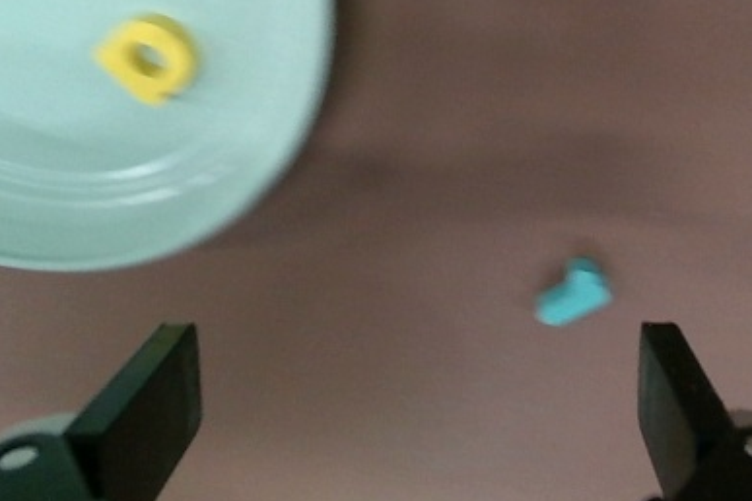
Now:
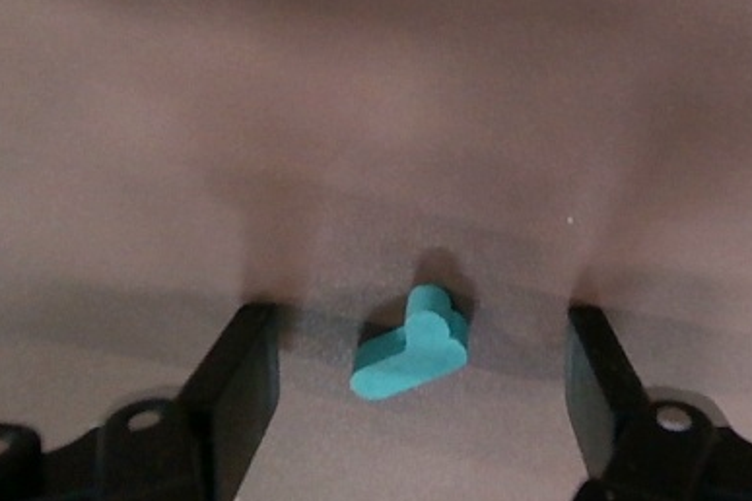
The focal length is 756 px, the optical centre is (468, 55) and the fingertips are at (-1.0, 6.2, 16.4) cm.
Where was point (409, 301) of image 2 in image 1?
[567, 267]
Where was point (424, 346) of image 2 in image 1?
[581, 292]
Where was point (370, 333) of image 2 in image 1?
[543, 285]
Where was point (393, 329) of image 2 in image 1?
[559, 282]
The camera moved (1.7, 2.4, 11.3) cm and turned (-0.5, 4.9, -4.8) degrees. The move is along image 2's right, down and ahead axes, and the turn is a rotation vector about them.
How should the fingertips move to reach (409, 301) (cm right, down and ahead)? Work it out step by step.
In image 1: (567, 267)
Lens distortion: small
With the camera's turn undone = (567, 267) rotated by (0.5, -4.9, 4.8) degrees = (484, 263)
Parallax in x = 484 − 409 = 75 px
Pixels from centre = 484 − 468 = 16 px
Depth = (focal length × move right − pixels from centre × move ahead) ÷ parallax = (756 × 1.7 − 16 × 11.3) ÷ 75 = (1285.2 − 180.8) ÷ 75 = 1104.4 ÷ 75 = 14.7 cm
Right of the camera = (x − centre x) × depth ÷ focal length = (409 − 468) × 14.7 ÷ 756 = -1.1 cm
Down from the camera = (y − centre y) × depth ÷ focal length = (301 − 55) × 14.7 ÷ 756 = 4.8 cm
Offset = (right, down, depth) − fingertips = (-1.1, 4.8, 14.7) − (-1.0, 6.2, 16.4) = (-0.1, -1.4, -1.7) cm
Between the fingers? maybe
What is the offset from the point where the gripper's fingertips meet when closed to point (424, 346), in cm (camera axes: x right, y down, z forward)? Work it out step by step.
In image 1: (581, 292)
Lens distortion: small
With the camera's turn undone = (581, 292) rotated by (0.5, -4.9, 4.8) degrees = (496, 289)
Parallax in x = 496 − 424 = 72 px
Pixels from centre = 496 − 468 = 28 px
Depth = (focal length × move right − pixels from centre × move ahead) ÷ parallax = (756 × 1.7 − 28 × 11.3) ÷ 72 = (1285.2 − 316.4) ÷ 72 = 968.8 ÷ 72 = 13.5 cm
Right of the camera = (x − centre x) × depth ÷ focal length = (424 − 468) × 13.5 ÷ 756 = -0.8 cm
Down from the camera = (y − centre y) × depth ÷ focal length = (346 − 55) × 13.5 ÷ 756 = 5.2 cm
Offset = (right, down, depth) − fingertips = (-0.8, 5.2, 13.5) − (-1.0, 6.2, 16.4) = (0.2, -1.0, -2.9) cm
Between the fingers? maybe
